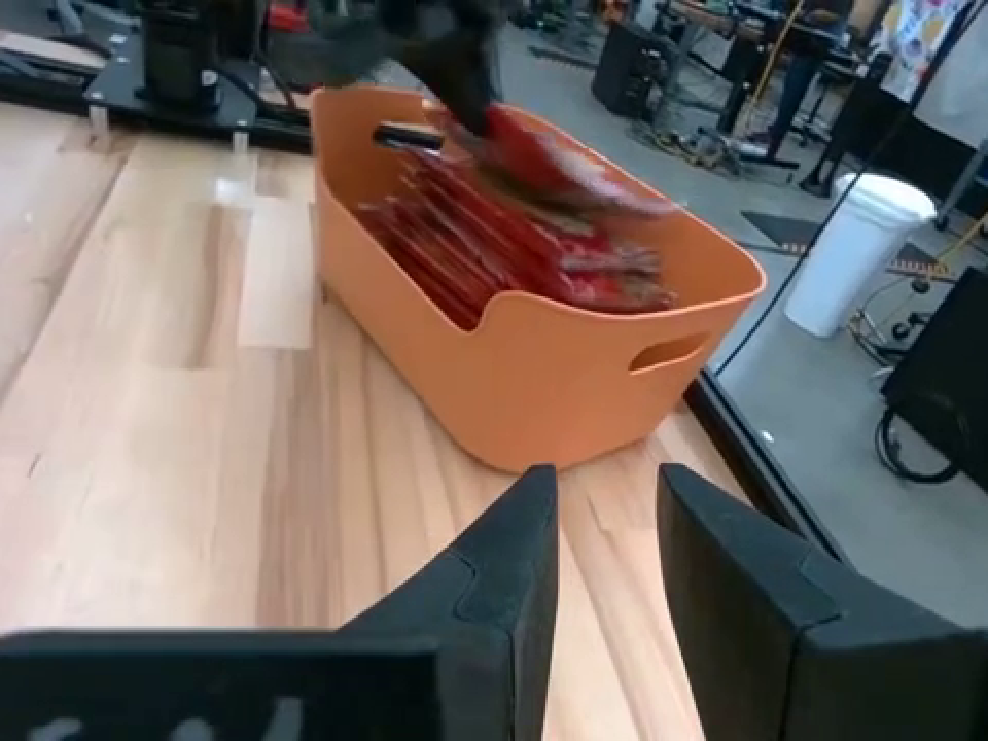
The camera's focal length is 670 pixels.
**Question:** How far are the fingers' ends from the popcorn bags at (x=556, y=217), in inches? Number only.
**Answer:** 12.0

